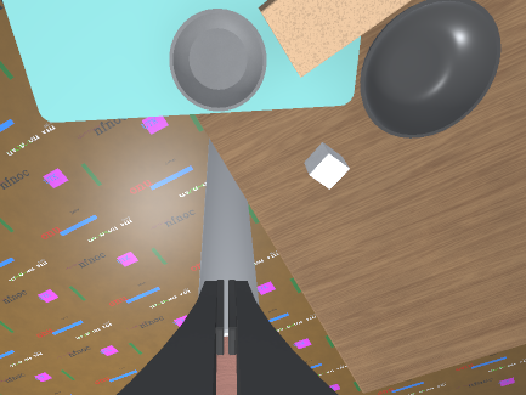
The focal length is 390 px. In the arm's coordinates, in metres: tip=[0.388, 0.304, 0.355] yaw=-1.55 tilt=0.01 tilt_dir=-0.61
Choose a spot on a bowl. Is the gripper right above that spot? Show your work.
Bowl: at (218, 60)
Spot straight below the gripper: (222, 60)
Offset right in the picture: about -0.003 m
Offset up in the picture: about 0.000 m
Picture right, in the arm's axes = (cos(yaw), sin(yaw)) = (cos(-1.55), sin(-1.55)) = (0.021, -1.000)
Picture up, in the arm's axes = (-sin(yaw), cos(yaw)) = (1.000, 0.021)
Move = offset right * picture right + offset up * picture up = -0.003 * (0.021, -1.000) + 0.000 * (1.000, 0.021) = (0.000, 0.003) m
Goal = tip + move = (0.388, 0.304) + (0.000, 0.003) = (0.388, 0.307) m
Length of the move = sqrt(0.000^2 + 0.003^2) = 0.003 m
Lined up (within 0.02 m)? 0.003 < 0.02, so yes
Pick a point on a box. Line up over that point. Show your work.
Box: at (329, 16)
Spot straight below the gripper: (222, 60)
Offset right in the picture: about 0.078 m
Offset up in the picture: about 0.034 m
Picture right, in the arm's axes = (cos(yaw), sin(yaw)) = (cos(-1.55), sin(-1.55)) = (0.021, -1.000)
Picture up, in the arm's axes = (-sin(yaw), cos(yaw)) = (1.000, 0.021)
Move = offset right * picture right + offset up * picture up = 0.078 * (0.021, -1.000) + 0.034 * (1.000, 0.021) = (0.036, -0.077) m
Goal = tip + move = (0.388, 0.304) + (0.036, -0.077) = (0.424, 0.227) m
Length of the move = sqrt(0.036^2 + (-0.077)^2) = 0.085 m
Already lined up (within 0.02 m)? 0.085 >= 0.02, so no
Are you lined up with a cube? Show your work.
Cube: at (326, 165)
Spot straight below the gripper: (222, 60)
Offset right in the picture: about 0.092 m
Offset up in the picture: about -0.085 m
Picture right, in the arm's axes = (cos(yaw), sin(yaw)) = (cos(-1.55), sin(-1.55)) = (0.021, -1.000)
Picture up, in the arm's axes = (-sin(yaw), cos(yaw)) = (1.000, 0.021)
Move = offset right * picture right + offset up * picture up = 0.092 * (0.021, -1.000) + (-0.085) * (1.000, 0.021) = (-0.083, -0.094) m
Goal = tip + move = (0.388, 0.304) + (-0.083, -0.094) = (0.305, 0.210) m
Length of the move = sqrt((-0.083)^2 + (-0.094)^2) = 0.125 m
Lined up (within 0.02 m)? 0.125 >= 0.02, so no
